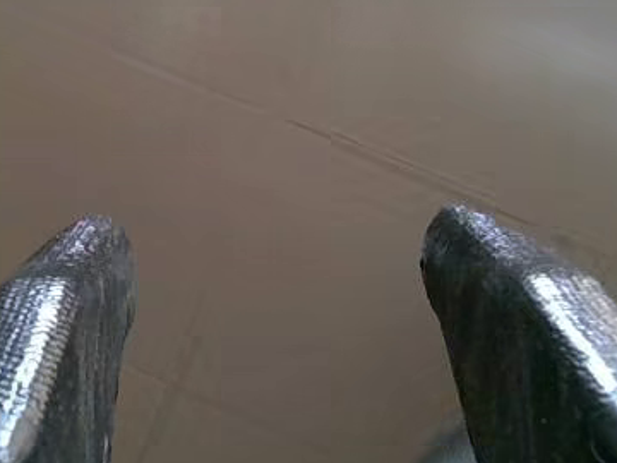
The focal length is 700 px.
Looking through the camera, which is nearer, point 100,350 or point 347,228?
point 100,350

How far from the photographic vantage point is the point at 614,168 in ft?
1.24

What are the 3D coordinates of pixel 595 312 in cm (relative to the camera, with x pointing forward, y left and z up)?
(7.2, -2.8, -0.8)

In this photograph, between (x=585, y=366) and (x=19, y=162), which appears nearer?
(x=585, y=366)

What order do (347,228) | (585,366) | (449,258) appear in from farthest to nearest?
(347,228), (449,258), (585,366)

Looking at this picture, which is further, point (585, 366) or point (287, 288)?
point (287, 288)

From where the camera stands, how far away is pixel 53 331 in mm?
66

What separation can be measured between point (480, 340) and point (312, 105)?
30.7 centimetres

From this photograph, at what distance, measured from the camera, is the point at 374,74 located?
0.37 m

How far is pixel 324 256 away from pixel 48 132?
7.43 inches

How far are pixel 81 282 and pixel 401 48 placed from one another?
12.20 inches

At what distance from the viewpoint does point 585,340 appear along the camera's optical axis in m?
0.07

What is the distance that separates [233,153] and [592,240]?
0.20 m

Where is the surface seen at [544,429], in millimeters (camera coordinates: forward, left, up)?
(71, -22, -19)

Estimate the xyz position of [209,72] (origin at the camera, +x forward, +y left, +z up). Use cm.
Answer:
(38.0, 5.5, 8.9)

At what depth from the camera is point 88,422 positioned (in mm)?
73

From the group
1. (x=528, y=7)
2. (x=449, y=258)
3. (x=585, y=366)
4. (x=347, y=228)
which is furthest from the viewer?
(x=347, y=228)

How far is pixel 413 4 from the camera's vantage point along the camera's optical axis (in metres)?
0.35

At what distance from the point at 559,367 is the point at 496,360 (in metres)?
0.01

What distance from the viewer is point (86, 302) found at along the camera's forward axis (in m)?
0.07

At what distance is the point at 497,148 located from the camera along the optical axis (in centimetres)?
37.9

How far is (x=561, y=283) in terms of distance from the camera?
0.08 meters

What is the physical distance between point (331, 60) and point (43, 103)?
18.0 centimetres
